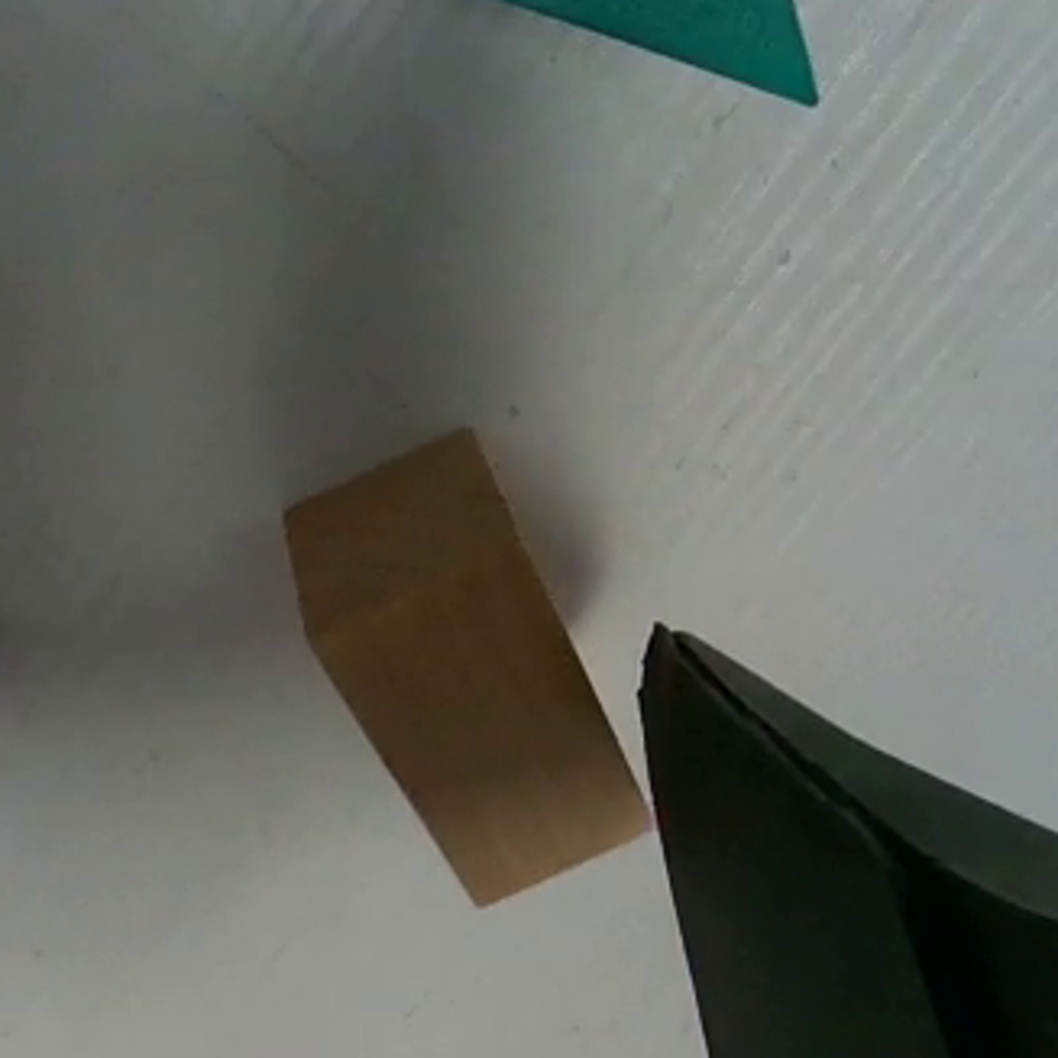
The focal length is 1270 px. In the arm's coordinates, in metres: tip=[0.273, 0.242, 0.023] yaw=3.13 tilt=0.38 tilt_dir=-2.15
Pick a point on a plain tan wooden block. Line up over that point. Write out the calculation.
Plain tan wooden block: pixel (435, 626)
Going straight down, the gripper lands at: (293, 609)
Offset right in the image: about 0.011 m
Offset up in the image: about 0.014 m
Image right, in the arm's axes = (cos(yaw), sin(yaw)) = (cos(3.13), sin(3.13)) = (-1.000, 0.012)
Image up, in the arm's axes = (-sin(yaw), cos(yaw)) = (-0.012, -1.000)
Move = offset right * image right + offset up * image up = 0.011 * (-1.000, 0.012) + 0.014 * (-0.012, -1.000) = (-0.011, -0.014) m
New position = tip + move = (0.273, 0.242) + (-0.011, -0.014) = (0.262, 0.228) m
Length of the move = sqrt((-0.011)^2 + (-0.014)^2) = 0.018 m
Already lined up (within 0.02 m)? 0.018 < 0.02, so yes
